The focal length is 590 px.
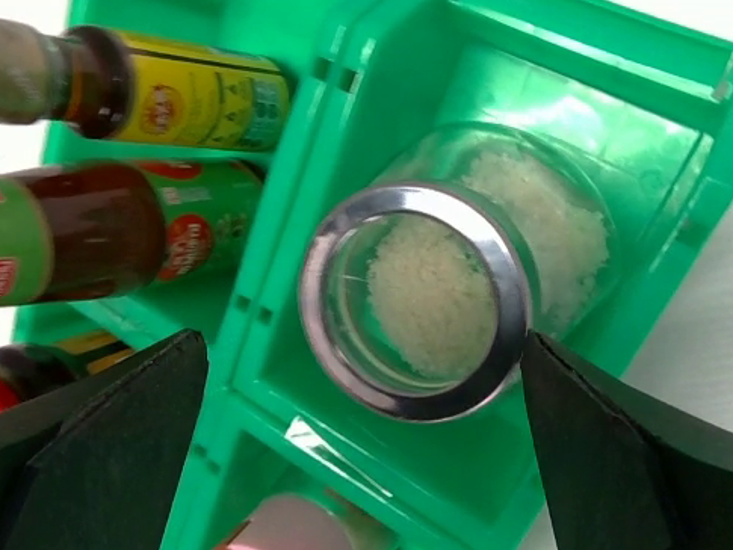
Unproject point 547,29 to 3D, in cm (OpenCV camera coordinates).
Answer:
(6.1, -8.2, 19.6)

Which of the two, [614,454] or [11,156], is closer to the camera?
[614,454]

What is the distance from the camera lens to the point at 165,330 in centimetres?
23.7

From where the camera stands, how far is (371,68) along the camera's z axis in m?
0.191

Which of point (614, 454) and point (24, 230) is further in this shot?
point (24, 230)

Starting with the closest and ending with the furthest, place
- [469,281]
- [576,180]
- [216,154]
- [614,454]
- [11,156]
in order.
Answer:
1. [614,454]
2. [469,281]
3. [576,180]
4. [216,154]
5. [11,156]

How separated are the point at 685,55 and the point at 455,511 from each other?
169 millimetres

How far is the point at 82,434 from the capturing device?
91 millimetres

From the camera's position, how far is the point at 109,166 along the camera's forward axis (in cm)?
21.0

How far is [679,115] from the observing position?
0.673 ft

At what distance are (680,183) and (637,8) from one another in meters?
0.067

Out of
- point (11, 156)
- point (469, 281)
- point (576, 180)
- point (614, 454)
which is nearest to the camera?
point (614, 454)

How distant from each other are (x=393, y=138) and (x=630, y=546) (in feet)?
0.552

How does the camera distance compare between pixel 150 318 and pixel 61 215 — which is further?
pixel 150 318

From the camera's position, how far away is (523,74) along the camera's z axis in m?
0.234

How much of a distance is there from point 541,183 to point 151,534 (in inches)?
6.14

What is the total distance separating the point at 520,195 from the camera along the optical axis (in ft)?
0.652

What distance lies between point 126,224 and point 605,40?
17.1 centimetres

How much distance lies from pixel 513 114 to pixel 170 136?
0.133m

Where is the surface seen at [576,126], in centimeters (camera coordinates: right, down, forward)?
(8.3, -5.9, 23.0)

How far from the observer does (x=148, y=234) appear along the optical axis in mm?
210

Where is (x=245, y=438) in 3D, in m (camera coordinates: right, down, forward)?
(-0.047, 0.064, 0.232)

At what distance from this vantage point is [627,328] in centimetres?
18.2
